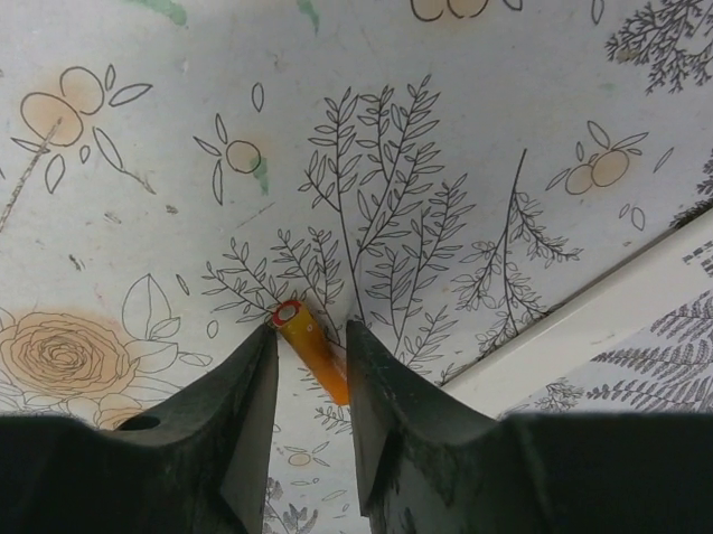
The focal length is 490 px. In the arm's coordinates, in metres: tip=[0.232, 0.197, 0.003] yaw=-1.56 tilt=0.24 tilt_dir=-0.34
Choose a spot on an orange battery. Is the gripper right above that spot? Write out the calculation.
Orange battery: pixel (293, 320)
Where the gripper would land: (310, 330)
Error right in the picture ≈ -0.005 m
Error up in the picture ≈ 0.005 m
Picture right, in the arm's axes = (cos(yaw), sin(yaw)) = (cos(-1.56), sin(-1.56)) = (0.011, -1.000)
Picture up, in the arm's axes = (-sin(yaw), cos(yaw)) = (1.000, 0.011)
Move = error right × picture right + error up × picture up = -0.005 × (0.011, -1.000) + 0.005 × (1.000, 0.011) = (0.005, 0.005) m
New position = tip + move = (0.232, 0.197) + (0.005, 0.005) = (0.237, 0.202) m
Length of the move = √(0.005² + 0.005²) = 0.007 m
Lined up (within 0.02 m)? 0.007 < 0.02, so yes
